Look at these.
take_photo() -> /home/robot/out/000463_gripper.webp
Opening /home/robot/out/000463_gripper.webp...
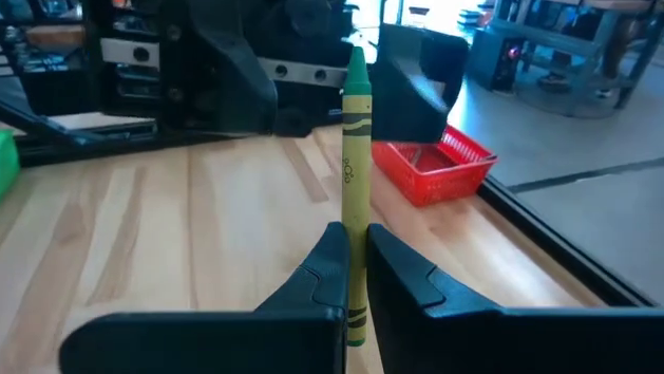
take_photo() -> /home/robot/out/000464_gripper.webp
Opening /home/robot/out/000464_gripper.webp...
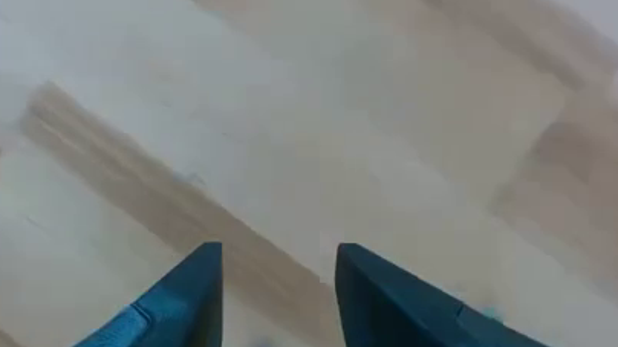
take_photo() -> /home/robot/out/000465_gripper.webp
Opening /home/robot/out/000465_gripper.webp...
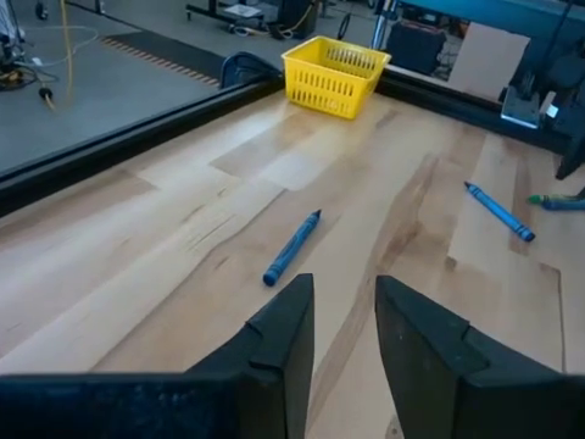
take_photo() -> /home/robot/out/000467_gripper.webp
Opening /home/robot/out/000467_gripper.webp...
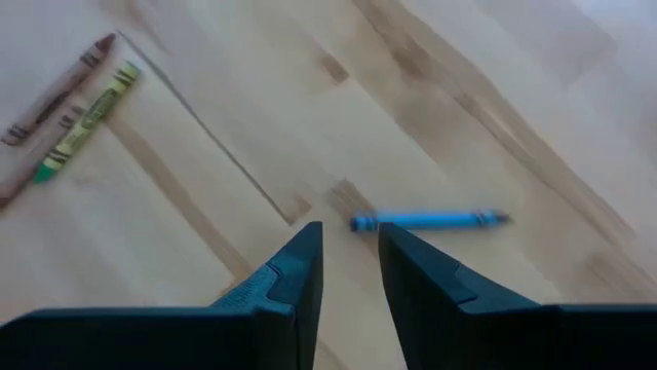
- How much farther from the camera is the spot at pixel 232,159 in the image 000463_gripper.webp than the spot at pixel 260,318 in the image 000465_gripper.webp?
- 0.439 meters.
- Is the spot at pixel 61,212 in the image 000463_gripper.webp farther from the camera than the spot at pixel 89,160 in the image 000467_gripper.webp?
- Yes.
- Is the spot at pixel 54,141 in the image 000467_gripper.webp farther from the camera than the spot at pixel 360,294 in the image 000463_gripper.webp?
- Yes.
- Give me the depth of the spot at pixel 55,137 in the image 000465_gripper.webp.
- 1.944 meters.
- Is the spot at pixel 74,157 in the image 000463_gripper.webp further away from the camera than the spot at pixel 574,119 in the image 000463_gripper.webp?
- No.
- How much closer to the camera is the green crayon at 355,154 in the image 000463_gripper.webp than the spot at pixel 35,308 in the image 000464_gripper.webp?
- 0.053 meters.
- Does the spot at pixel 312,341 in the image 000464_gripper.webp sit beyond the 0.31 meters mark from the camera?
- No.
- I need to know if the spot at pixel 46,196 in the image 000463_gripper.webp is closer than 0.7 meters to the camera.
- Yes.
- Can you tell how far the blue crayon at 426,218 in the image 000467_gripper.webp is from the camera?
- 0.194 meters.
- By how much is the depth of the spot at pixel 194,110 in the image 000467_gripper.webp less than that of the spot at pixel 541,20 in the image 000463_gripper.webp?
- 2.834 meters.
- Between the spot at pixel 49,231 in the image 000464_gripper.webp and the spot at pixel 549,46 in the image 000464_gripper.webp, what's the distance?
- 0.156 meters.
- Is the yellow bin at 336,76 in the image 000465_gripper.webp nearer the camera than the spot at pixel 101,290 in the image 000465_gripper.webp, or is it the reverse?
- The spot at pixel 101,290 in the image 000465_gripper.webp.
